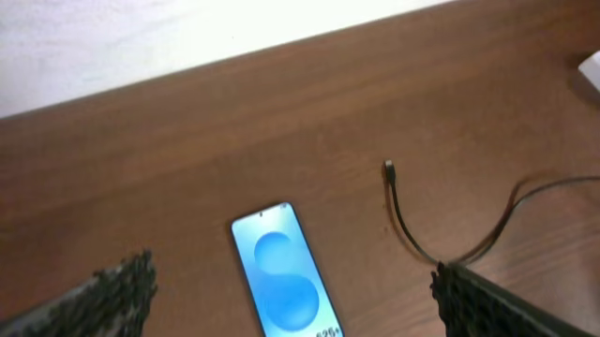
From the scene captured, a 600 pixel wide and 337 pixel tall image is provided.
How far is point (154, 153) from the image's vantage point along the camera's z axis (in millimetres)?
387

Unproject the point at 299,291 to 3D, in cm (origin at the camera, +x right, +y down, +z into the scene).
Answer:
(-0.1, 13.0, 32.3)

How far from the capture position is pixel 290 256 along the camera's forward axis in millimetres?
337

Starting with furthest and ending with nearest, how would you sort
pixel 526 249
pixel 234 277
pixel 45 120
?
pixel 45 120 → pixel 526 249 → pixel 234 277

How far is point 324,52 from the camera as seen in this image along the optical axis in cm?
46.6

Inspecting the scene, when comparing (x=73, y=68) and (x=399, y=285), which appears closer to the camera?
(x=399, y=285)

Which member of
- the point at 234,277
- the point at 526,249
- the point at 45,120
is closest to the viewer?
the point at 234,277

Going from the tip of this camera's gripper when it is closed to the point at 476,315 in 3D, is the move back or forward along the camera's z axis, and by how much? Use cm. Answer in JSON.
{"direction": "back", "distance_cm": 1.7}

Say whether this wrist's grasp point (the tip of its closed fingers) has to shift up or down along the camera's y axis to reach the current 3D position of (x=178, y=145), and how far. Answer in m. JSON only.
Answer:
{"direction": "up", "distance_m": 0.064}

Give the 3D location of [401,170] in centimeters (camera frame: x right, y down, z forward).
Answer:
(13.0, 0.2, 39.2)

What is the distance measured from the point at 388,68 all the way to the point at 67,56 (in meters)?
0.42

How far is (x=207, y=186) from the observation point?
1.222 feet

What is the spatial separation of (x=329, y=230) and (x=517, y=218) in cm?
23.4

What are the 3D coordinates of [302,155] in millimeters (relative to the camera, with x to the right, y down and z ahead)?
(2, -17, 395)

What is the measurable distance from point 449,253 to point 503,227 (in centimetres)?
8.0

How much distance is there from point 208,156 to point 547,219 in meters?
0.43

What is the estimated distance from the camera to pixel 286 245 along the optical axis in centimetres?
34.1

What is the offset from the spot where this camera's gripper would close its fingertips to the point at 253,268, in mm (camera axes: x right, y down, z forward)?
(-50, 74, 236)

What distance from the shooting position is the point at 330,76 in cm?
44.9

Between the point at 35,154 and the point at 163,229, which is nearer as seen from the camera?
the point at 163,229

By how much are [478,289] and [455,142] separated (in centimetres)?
38.0

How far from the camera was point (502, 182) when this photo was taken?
39.2 centimetres

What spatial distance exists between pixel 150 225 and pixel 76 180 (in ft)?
0.37

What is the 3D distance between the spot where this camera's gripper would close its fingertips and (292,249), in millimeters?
252

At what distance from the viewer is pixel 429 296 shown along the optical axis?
0.33m

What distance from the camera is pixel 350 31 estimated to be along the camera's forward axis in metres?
0.49

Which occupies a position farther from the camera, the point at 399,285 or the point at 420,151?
the point at 420,151
